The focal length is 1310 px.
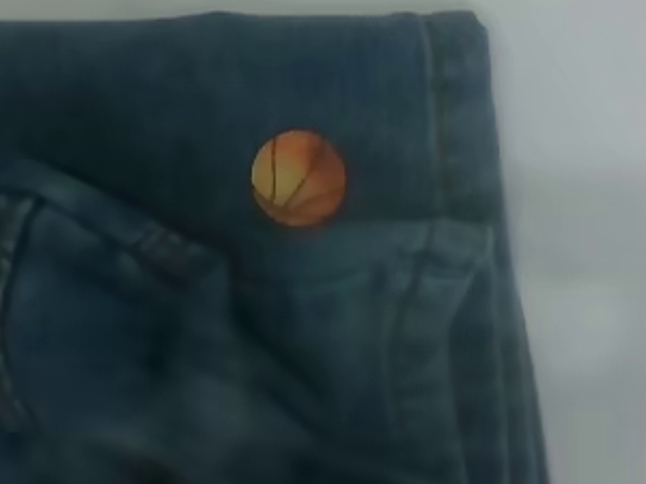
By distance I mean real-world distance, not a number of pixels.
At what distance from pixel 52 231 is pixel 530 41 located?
5.78 inches

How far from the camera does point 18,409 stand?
343 millimetres

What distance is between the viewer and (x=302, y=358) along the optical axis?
0.356 metres

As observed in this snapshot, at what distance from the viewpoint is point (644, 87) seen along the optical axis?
1.251 ft

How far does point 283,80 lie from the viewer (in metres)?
0.375

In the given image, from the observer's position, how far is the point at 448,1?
38.5 cm

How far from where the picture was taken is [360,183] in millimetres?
368

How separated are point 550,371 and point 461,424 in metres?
0.034

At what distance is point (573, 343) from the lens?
14.83 inches

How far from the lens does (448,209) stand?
1.212 feet

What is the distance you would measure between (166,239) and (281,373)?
0.048m

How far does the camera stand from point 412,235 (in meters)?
0.364

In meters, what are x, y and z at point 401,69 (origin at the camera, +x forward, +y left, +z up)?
(0.378, -0.022, 0.049)

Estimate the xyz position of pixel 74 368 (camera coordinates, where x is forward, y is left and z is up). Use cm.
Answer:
(34.7, 6.7, -3.4)

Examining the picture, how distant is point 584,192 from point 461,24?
0.059 meters

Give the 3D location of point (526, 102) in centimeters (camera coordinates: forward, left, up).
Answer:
(38.2, -5.8, 4.0)

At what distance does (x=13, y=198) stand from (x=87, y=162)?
0.078 ft

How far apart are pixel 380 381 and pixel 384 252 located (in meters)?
0.036
